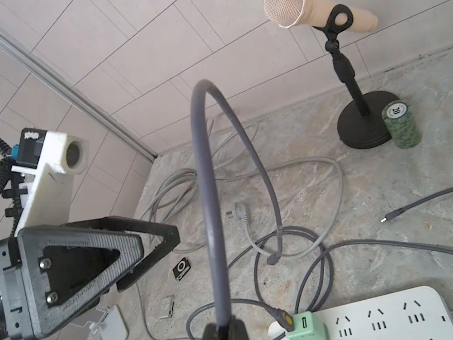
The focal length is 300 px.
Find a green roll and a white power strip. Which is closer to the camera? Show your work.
Green roll: pixel (397, 114), depth ≈ 44.9 cm
White power strip: pixel (394, 332), depth ≈ 35.4 cm
Comparison: 35.4 < 44.9
Closer to the camera: white power strip
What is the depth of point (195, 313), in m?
0.586
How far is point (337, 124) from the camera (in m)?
0.578
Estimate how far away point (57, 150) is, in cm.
25.8
